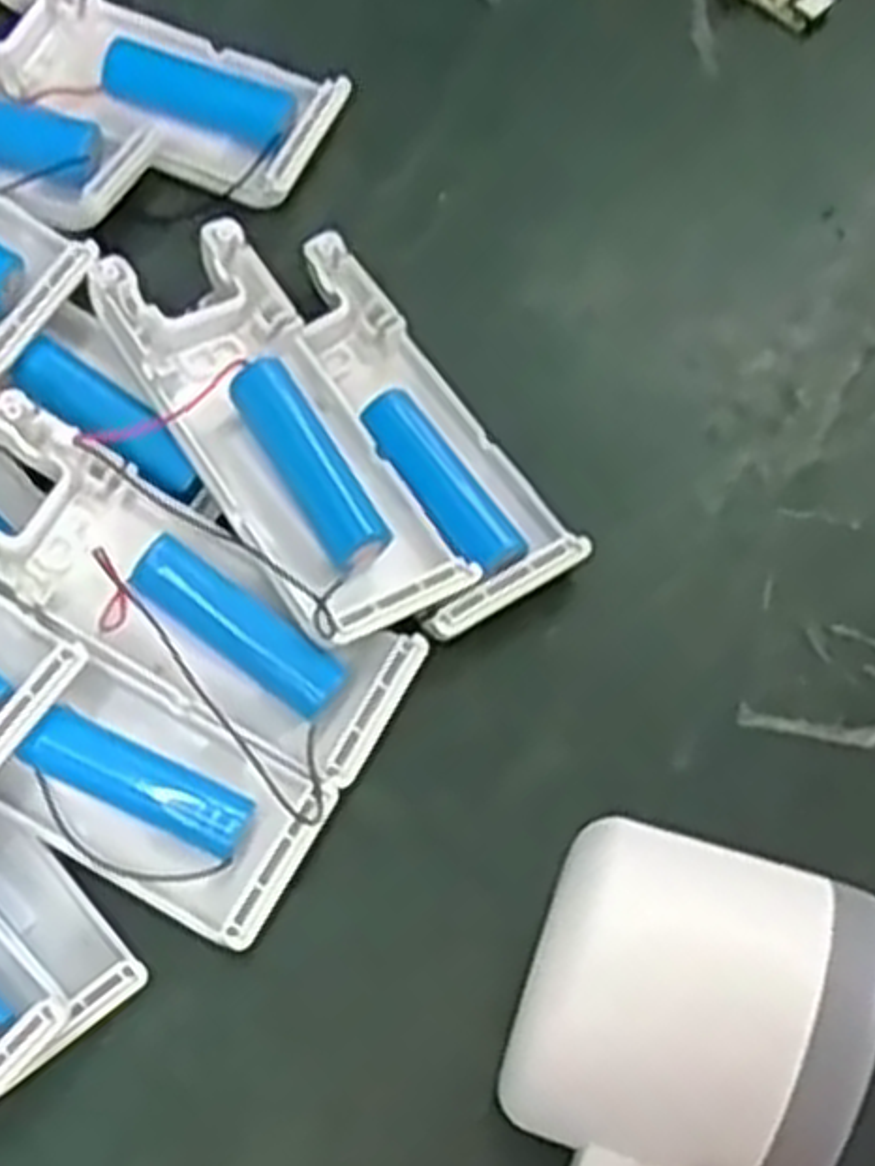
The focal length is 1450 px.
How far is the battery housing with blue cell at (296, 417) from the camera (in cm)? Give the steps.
Opposite edges: (109, 254), (370, 634)
True size ≈ 10.2 cm
Size in the image = √((370 - 109)² + (634 - 254)²) = 461 px
Distance from the camera = focal length × true size / size in the image = 1450 × 10.2 / 461 = 32.1 cm
